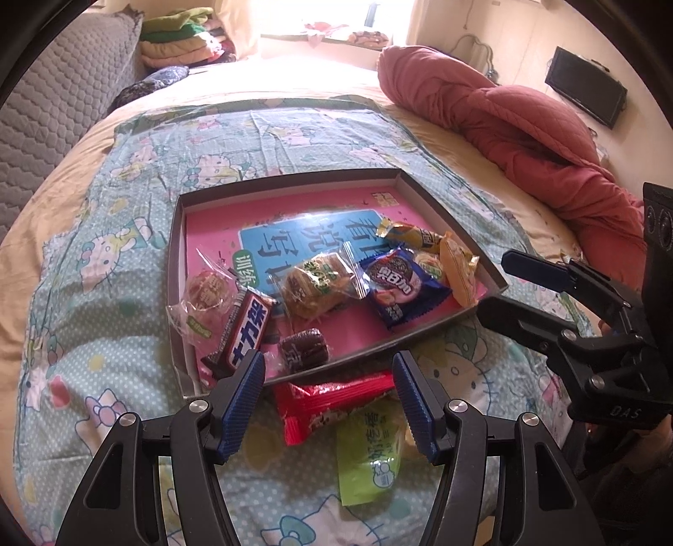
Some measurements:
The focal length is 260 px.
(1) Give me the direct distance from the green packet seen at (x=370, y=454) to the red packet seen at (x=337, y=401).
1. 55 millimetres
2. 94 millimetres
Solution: 1
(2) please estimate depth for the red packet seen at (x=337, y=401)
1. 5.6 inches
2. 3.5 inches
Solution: 1
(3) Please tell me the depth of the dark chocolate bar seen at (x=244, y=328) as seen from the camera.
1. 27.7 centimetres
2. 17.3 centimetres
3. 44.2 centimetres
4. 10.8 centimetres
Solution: 2
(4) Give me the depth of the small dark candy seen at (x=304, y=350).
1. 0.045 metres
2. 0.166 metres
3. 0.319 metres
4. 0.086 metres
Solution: 2
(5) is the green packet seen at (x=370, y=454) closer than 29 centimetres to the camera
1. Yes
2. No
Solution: 1
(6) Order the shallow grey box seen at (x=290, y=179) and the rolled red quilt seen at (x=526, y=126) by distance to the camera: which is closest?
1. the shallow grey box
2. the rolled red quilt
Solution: 1
